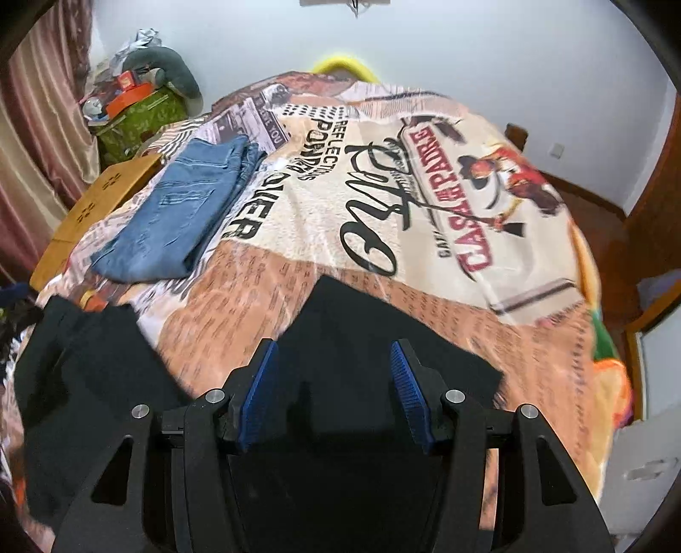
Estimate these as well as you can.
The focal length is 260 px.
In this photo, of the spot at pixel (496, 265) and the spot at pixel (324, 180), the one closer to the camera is the spot at pixel (496, 265).
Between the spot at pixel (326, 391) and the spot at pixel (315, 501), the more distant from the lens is the spot at pixel (326, 391).
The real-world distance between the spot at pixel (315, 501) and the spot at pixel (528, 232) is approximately 31.1 cm.
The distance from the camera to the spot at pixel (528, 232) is 22.4 cm.
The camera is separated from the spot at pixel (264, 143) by 43.4 cm.
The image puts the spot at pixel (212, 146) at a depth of 41.2 cm.
